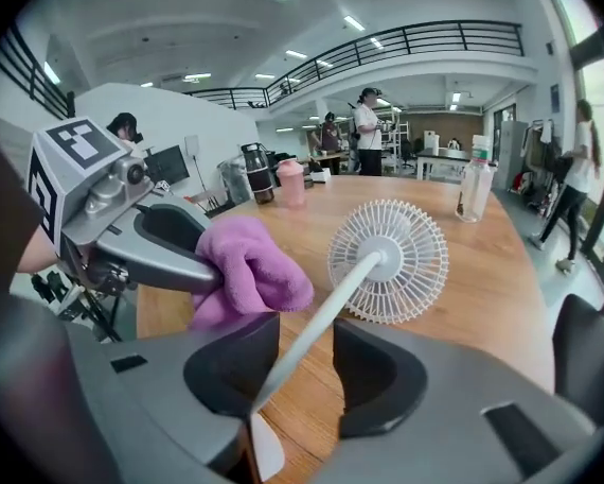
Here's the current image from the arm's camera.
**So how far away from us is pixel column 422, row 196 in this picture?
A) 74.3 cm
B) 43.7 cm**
B) 43.7 cm

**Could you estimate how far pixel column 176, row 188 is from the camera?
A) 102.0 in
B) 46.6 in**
A) 102.0 in

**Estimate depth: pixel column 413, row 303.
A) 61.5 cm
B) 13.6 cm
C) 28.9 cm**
B) 13.6 cm

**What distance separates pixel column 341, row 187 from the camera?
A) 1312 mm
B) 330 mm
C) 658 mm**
C) 658 mm

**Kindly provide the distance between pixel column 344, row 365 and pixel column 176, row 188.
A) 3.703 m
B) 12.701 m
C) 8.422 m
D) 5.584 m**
A) 3.703 m

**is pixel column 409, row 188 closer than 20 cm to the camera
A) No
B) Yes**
A) No

